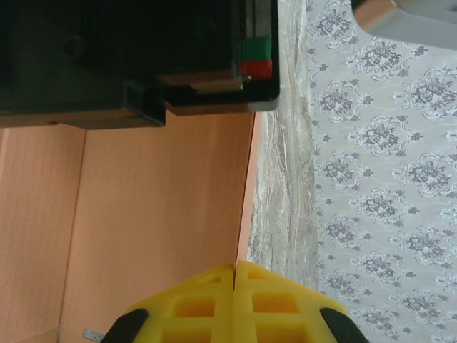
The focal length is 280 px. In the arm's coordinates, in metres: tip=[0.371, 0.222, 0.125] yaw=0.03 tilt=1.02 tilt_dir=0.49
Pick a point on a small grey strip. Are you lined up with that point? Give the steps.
Small grey strip: at (88, 332)
Going straight down, the gripper lands at: (113, 243)
Error right in the image ≈ -0.006 m
Error up in the image ≈ -0.047 m
Image right, in the arm's axes = (cos(yaw), sin(yaw)) = (cos(0.03), sin(0.03)) = (1.000, 0.030)
Image up, in the arm's axes = (-sin(yaw), cos(yaw)) = (-0.030, 1.000)
Move = error right × image right + error up × image up = -0.006 × (1.000, 0.030) + (-0.047) × (-0.030, 1.000) = (-0.005, -0.047) m
New position = tip + move = (0.371, 0.222) + (-0.005, -0.047) = (0.366, 0.175) m
Length of the move = √((-0.005)² + (-0.047)²) = 0.047 m
Lined up (within 0.02 m)? 0.047 ≥ 0.02, so no
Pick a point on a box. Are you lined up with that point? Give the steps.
Box: at (115, 214)
Going straight down, the gripper lands at: (113, 243)
Error right in the image ≈ 0.003 m
Error up in the image ≈ 0.013 m
Image right, in the arm's axes = (cos(yaw), sin(yaw)) = (cos(0.03), sin(0.03)) = (1.000, 0.030)
Image up, in the arm's axes = (-sin(yaw), cos(yaw)) = (-0.030, 1.000)
Move = error right × image right + error up × image up = 0.003 × (1.000, 0.030) + 0.013 × (-0.030, 1.000) = (0.003, 0.013) m
New position = tip + move = (0.371, 0.222) + (0.003, 0.013) = (0.374, 0.235) m
Length of the move = √(0.003² + 0.013²) = 0.013 m
Lined up (within 0.02 m)? 0.013 < 0.02, so yes
